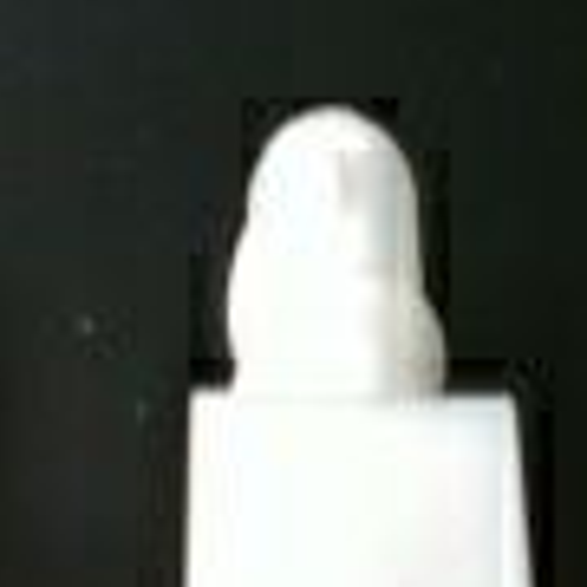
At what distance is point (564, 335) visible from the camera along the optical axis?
0.14 metres

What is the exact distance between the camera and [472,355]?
0.14 m

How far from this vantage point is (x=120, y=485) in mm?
128

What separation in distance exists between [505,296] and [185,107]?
0.05 meters

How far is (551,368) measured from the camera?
138mm

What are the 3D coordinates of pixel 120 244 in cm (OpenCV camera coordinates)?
(-2.4, -0.4, 14.1)

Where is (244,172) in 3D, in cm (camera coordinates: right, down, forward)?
(-0.7, -1.0, 14.7)

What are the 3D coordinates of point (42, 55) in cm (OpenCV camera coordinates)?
(-3.6, -1.9, 15.3)

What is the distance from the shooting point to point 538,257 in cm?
14.4

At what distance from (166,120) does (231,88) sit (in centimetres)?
1.0

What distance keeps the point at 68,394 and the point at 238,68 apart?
40 mm

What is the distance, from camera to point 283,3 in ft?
0.52

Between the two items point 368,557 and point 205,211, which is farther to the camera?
point 205,211

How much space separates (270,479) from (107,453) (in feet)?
0.15

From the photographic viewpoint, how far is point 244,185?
0.480 ft

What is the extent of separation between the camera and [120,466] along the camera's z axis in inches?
5.07

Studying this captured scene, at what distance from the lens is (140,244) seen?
14.1 centimetres

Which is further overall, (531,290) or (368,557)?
(531,290)

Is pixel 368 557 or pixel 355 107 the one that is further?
pixel 355 107

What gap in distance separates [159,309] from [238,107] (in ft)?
0.08
